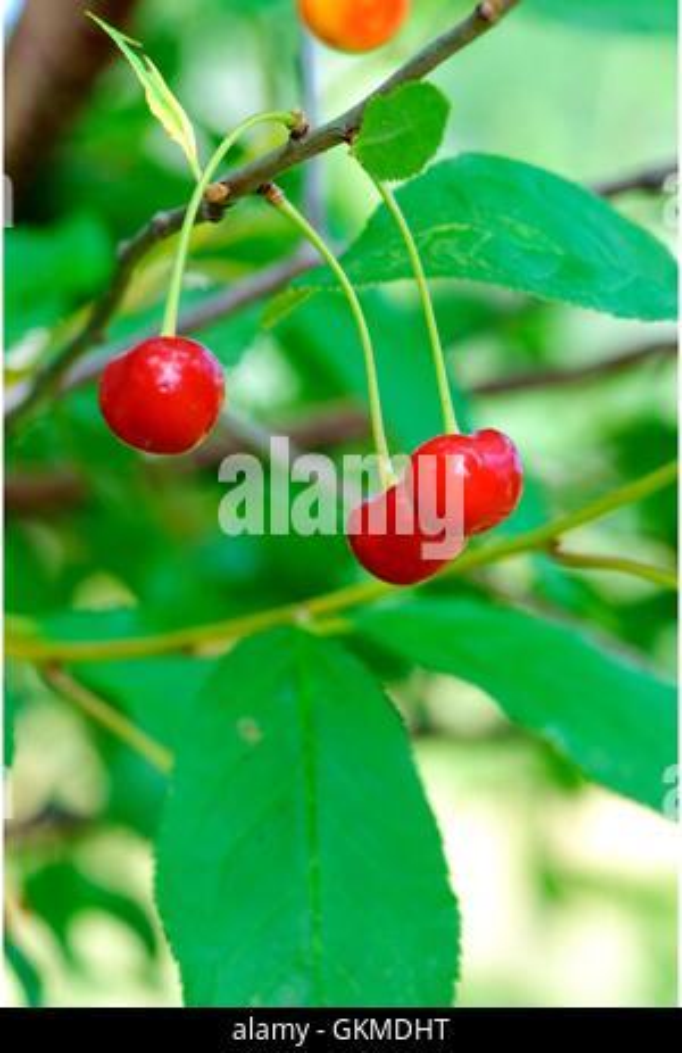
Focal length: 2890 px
Work out how far the red cherry near 162,394 is from the camera's viewpoint. Round it. Tell me briefly.
Estimated at 41 cm.
At what distance from the camera does the green leaf near 303,840 appear? Round it. Tell me briefly.
About 52 cm from the camera.
nearer the camera? the cherry stem near 360,328 or the surface at 228,813
Tell me briefly.
The cherry stem near 360,328, it seems.
Depth reading at the surface at 533,264? Round it. Tell me briefly.
Depth: 47 cm.
